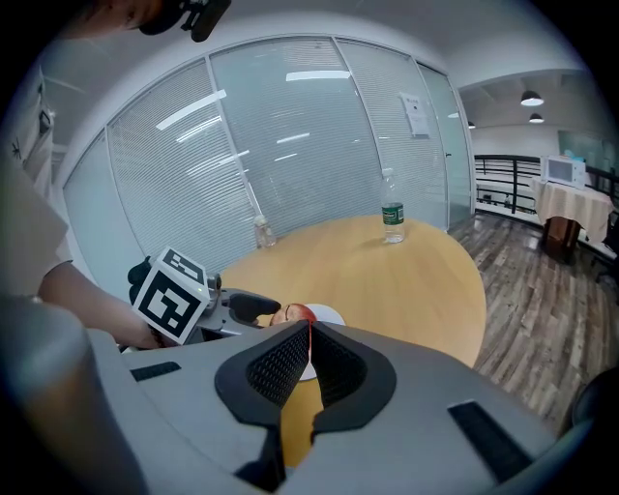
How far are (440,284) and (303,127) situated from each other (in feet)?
3.842

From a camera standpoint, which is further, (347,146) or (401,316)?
(347,146)

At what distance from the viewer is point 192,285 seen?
0.391 ft

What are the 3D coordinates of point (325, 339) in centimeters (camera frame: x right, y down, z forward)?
(0.9, 5.5, 7.9)

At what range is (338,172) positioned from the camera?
1033 mm

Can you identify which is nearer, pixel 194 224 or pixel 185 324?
pixel 185 324

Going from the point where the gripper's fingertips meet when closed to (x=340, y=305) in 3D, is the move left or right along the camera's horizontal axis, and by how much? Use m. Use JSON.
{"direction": "right", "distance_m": 0.070}

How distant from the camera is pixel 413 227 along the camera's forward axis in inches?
18.92

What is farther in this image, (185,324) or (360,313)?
(360,313)

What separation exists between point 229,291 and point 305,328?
0.179 m

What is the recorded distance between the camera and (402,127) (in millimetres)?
1028

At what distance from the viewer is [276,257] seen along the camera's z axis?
25.40 inches

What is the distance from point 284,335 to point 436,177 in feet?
7.030

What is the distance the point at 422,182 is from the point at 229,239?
1926 mm

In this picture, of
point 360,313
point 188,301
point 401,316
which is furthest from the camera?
point 360,313

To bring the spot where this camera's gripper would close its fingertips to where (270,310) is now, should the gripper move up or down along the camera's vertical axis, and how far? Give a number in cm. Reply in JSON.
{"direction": "down", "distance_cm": 6.0}

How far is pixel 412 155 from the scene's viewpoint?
3.753 feet

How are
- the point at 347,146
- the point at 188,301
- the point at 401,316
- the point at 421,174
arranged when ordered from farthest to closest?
the point at 421,174 > the point at 347,146 > the point at 401,316 > the point at 188,301

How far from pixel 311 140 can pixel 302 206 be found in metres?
0.491

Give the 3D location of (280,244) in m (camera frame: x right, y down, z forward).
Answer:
(-0.172, -0.020, 0.807)

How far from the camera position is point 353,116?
91.1 cm

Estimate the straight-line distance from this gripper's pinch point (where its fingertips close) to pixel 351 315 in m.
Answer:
0.189

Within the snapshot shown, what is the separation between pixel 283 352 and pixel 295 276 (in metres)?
0.386

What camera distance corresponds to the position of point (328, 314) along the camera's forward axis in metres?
0.268

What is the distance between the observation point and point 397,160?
1123 mm

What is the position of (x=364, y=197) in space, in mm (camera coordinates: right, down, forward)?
(450, -422, 1153)

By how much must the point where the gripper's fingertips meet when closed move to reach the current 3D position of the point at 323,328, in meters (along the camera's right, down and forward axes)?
(0.015, -0.001, -0.020)
